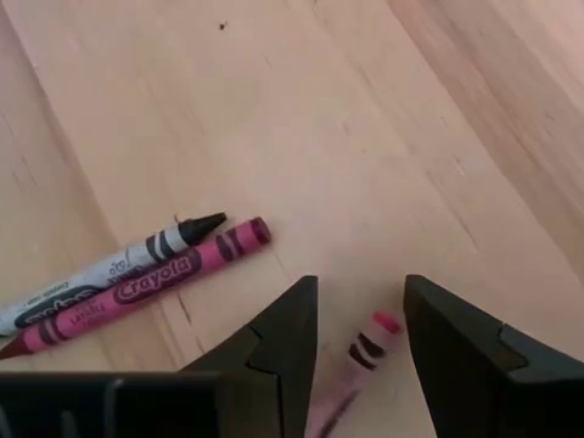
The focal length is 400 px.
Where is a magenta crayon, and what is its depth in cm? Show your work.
Location: (197, 262)
Edges: (0, 358), (267, 228)
Size in pixels = √((267 − 0)² + (358 − 228)²) = 297 px
True size ≈ 9.1 cm
Distance = focal length × true size / size in pixels = 400 × 9.1 / 297 = 12.3 cm
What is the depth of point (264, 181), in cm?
12.1
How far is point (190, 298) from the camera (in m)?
0.118
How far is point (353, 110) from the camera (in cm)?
12.0
